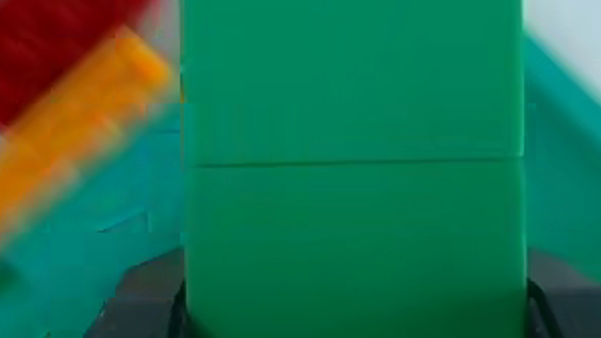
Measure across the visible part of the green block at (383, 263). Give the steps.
True span ≈ 3.2 cm
Endpoints: (189, 268), (525, 260)
Span in pixels = √((525 - 189)² + (268 - 260)²) = 336 px
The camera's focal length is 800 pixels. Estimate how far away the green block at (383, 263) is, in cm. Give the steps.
Distance from the camera = focal length · true span / span in pixels = 800 · 3.2 / 336 = 7.6 cm
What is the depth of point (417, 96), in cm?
7.6
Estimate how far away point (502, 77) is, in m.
0.077
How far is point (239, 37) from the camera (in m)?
0.078
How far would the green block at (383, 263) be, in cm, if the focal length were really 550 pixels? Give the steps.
Distance from the camera = focal length · true span / span in pixels = 550 · 3.2 / 336 = 5.2 cm
